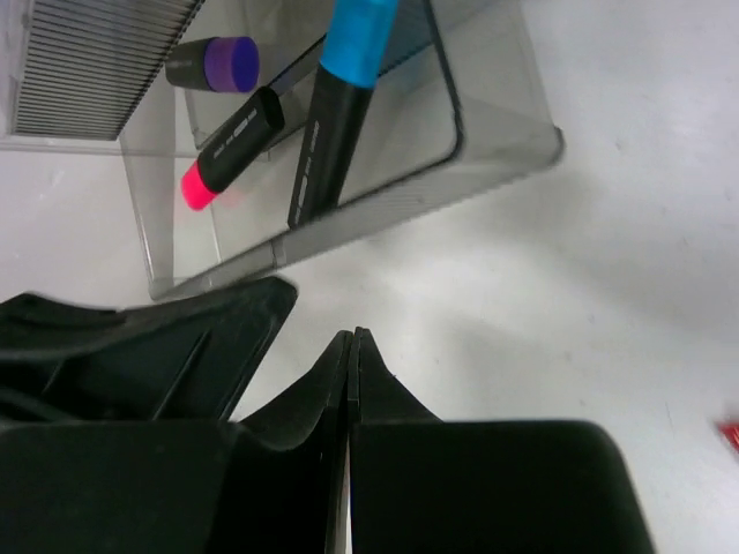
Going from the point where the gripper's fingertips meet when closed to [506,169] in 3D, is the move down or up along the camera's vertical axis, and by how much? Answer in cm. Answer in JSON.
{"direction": "up", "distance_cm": 6.8}

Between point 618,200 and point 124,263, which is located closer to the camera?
point 618,200

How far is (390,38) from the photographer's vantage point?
0.23 meters

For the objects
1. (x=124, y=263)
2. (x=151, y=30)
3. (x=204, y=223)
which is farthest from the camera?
(x=124, y=263)

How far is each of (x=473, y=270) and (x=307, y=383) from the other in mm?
139

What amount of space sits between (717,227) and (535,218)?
64 millimetres

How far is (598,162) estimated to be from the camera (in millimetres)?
170

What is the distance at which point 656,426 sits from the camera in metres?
0.17

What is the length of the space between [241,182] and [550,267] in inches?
10.97

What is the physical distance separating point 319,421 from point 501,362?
15.6cm

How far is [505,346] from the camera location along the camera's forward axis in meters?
0.21

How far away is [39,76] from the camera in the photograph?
0.19 metres

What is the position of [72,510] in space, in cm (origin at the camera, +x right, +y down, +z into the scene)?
(-2.0, 1.5, 3.0)

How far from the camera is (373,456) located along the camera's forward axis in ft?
0.10

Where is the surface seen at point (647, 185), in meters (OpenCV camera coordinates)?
(0.097, -0.033, 0.158)

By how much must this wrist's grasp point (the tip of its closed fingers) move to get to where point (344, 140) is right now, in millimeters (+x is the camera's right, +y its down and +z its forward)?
(-5, -73, 27)

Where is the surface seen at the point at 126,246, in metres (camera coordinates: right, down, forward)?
(-0.291, -0.040, 0.538)

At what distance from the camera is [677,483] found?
0.16m

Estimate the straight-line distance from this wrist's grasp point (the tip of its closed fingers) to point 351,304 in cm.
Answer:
14.5

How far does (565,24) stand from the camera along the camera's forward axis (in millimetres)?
172

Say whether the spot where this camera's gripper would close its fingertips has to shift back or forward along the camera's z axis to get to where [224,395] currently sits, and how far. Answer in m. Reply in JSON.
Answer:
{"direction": "forward", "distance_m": 0.032}

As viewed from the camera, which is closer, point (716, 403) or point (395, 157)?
point (716, 403)

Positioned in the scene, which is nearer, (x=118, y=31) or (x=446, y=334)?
(x=118, y=31)

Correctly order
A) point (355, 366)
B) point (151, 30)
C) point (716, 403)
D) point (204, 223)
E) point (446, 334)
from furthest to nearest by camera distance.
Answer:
point (204, 223)
point (446, 334)
point (151, 30)
point (716, 403)
point (355, 366)

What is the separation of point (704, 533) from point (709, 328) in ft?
0.24

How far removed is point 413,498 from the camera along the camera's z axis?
3.0 cm

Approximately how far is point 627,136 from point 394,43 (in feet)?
0.42
